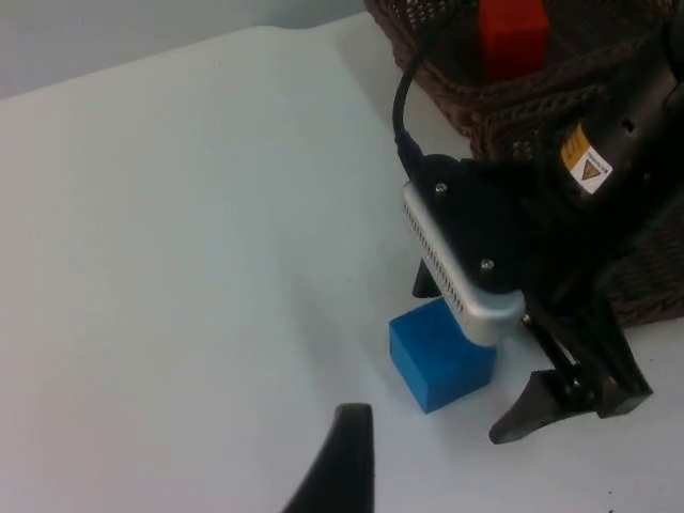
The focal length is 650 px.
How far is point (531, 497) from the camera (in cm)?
39.5
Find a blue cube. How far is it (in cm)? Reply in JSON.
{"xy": [439, 357], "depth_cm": 39.7}
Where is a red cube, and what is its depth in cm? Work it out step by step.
Location: (512, 28)
Endpoints: (479, 40), (547, 40)
Size in the image = 547 − 479 = 68 px
Actual size ≈ 5.5 cm
Depth = focal length × actual size / size in the image = 650 × 5.5 / 68 = 52.6 cm
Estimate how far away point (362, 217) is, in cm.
52.8
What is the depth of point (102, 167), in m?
0.581
